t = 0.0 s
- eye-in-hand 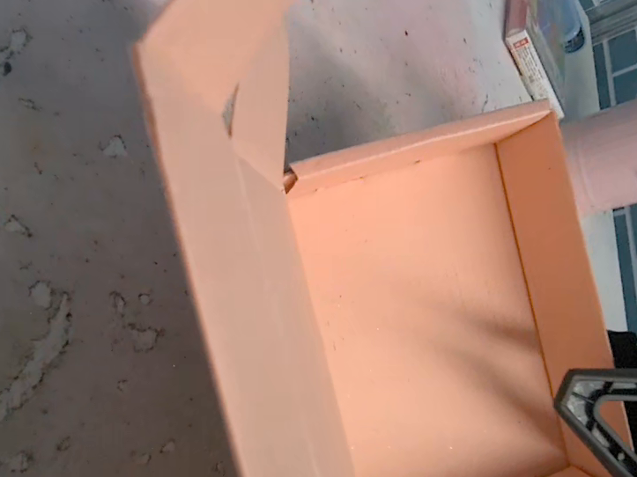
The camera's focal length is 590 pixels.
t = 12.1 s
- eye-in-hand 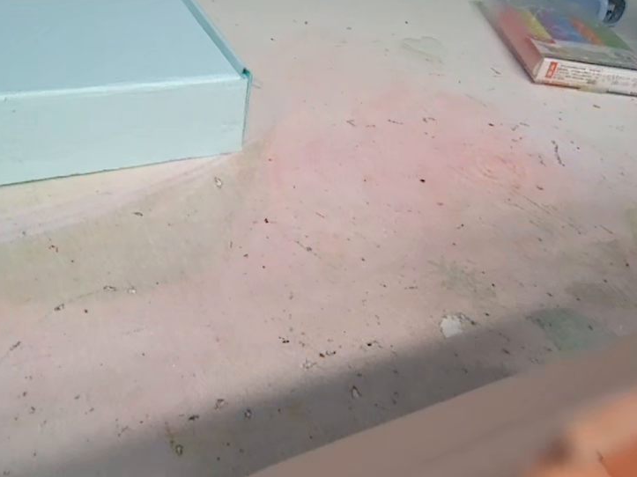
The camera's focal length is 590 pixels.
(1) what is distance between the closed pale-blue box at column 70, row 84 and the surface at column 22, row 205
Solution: 5.7 centimetres
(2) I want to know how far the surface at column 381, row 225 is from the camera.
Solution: 31.3 centimetres
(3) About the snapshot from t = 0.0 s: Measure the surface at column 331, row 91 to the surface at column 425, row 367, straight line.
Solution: 13.4 centimetres
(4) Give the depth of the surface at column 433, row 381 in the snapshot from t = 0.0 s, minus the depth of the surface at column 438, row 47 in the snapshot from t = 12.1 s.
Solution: -25.7 centimetres
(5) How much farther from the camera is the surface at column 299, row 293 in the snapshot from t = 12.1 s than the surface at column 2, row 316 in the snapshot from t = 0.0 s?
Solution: 11.6 centimetres
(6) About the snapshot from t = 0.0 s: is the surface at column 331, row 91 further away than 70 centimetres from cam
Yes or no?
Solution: no
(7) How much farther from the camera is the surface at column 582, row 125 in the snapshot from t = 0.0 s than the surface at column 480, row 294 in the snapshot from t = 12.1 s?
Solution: 31.1 centimetres
